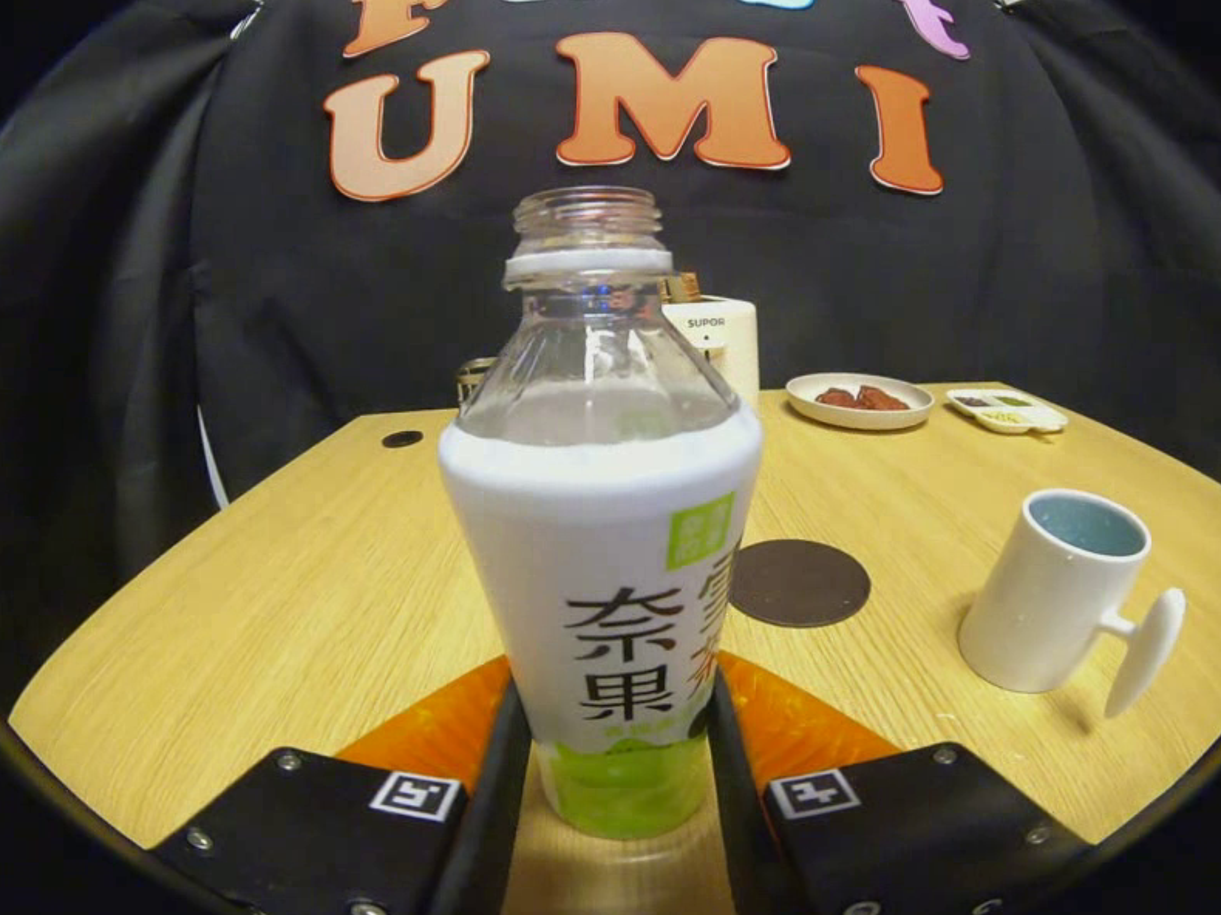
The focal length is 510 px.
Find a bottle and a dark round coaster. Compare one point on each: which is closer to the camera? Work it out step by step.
Bottle: pixel (603, 439), depth ≈ 7.5 cm
Dark round coaster: pixel (796, 578), depth ≈ 26.5 cm
Compare the depths: 7.5 < 26.5
Answer: bottle
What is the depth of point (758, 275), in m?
0.652
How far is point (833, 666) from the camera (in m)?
0.199
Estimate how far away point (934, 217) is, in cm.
62.1
